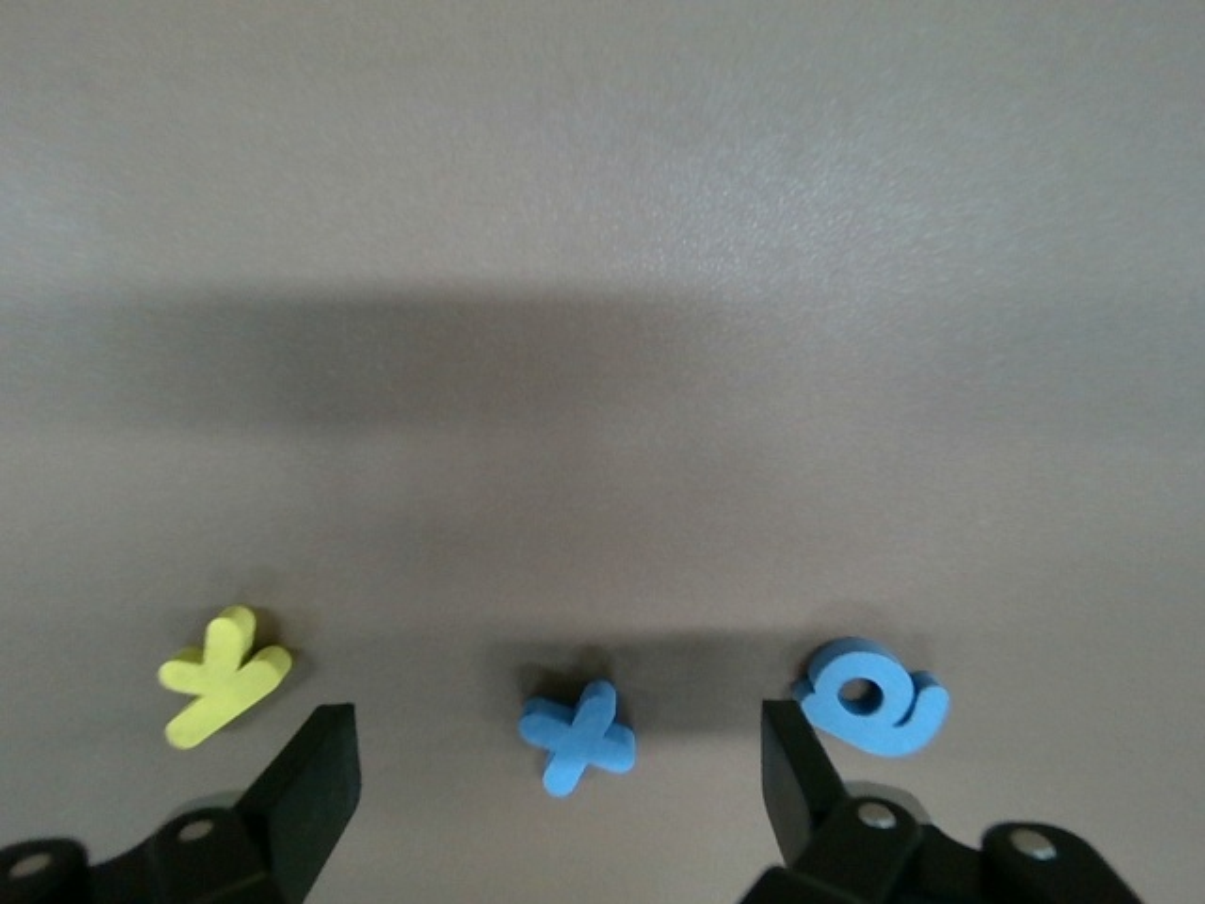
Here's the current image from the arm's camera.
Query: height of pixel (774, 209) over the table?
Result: 0.0 cm
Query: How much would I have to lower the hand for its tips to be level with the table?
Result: 1.6 cm
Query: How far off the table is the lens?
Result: 16.2 cm
